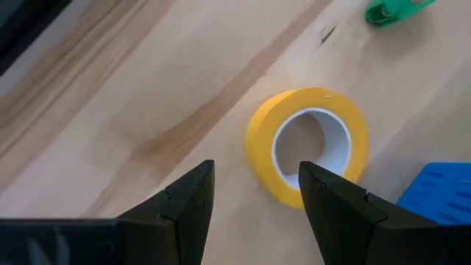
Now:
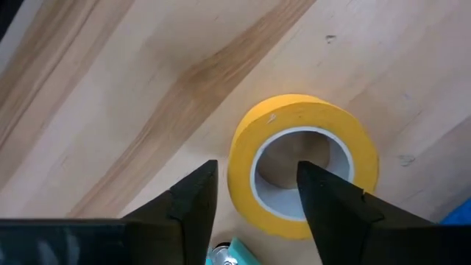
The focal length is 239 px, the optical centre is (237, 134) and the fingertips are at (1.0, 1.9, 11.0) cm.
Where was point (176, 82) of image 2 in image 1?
[133, 154]
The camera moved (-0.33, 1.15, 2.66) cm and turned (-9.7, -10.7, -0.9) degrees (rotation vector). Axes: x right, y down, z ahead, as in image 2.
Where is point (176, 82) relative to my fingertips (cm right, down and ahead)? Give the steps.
In image 1: (133, 154)
Lens distortion: small
With the camera's turn undone = (133, 154) rotated by (9.7, 10.7, 0.9) degrees = (183, 112)
Shift in y = 112 − 82 = 30 px
Pixels from centre = 112 − 134 = -22 px
Depth = (focal length × move down − pixels from centre × move ahead) ÷ shift = (239 × 1.15 − (-22) × 2.66) ÷ 30 = (274.85 − (-58.52)) ÷ 30 = 333.37 ÷ 30 = 11.1 cm
Right of the camera = (x − centre x) × depth ÷ focal length = (176 − 237) × 11.1 ÷ 239 = -2.8 cm
Down from the camera = (y − centre y) × depth ÷ focal length = (82 − 134) × 11.1 ÷ 239 = -2.4 cm
Offset = (right, down, depth) − fingertips = (-2.8, -2.4, 11.1) − (1.0, 1.9, 11.0) = (-3.8, -4.3, 0.1) cm
Is that point where the fingertips would close? no
